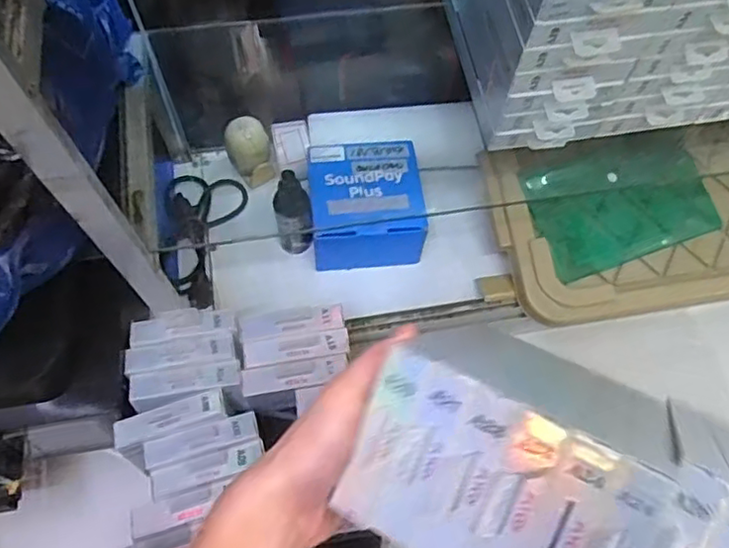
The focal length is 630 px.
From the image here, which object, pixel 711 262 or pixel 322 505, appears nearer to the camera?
pixel 322 505

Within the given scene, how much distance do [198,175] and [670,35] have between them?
58.1 cm

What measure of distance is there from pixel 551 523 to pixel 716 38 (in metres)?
0.391

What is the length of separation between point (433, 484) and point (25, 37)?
32.0 cm

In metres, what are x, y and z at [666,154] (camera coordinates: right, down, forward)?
(0.375, -0.148, 0.777)

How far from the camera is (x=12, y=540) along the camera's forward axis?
0.720 m

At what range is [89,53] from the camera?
20.87 inches

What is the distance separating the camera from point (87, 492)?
75.5 centimetres

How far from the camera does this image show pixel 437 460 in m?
0.336

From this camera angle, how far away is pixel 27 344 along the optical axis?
21.59 inches

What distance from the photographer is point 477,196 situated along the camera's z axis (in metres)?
0.801

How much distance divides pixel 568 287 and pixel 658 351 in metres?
0.170

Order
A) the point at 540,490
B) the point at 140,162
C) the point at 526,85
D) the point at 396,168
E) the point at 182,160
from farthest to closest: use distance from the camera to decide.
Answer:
the point at 182,160 > the point at 396,168 > the point at 140,162 > the point at 526,85 > the point at 540,490

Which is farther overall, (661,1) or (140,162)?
(140,162)

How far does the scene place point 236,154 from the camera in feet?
2.538

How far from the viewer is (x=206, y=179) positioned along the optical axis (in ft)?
2.750

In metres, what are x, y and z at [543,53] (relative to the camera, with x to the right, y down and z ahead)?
(0.135, -0.166, 0.472)

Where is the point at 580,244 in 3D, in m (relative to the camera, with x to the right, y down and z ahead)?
(0.256, -0.035, 0.746)

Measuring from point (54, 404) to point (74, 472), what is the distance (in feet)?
0.728

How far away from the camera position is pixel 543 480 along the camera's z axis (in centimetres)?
31.6

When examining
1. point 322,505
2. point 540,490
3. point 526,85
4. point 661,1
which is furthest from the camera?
point 526,85

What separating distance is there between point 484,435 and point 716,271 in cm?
56.9

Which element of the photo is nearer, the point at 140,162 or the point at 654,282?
the point at 140,162
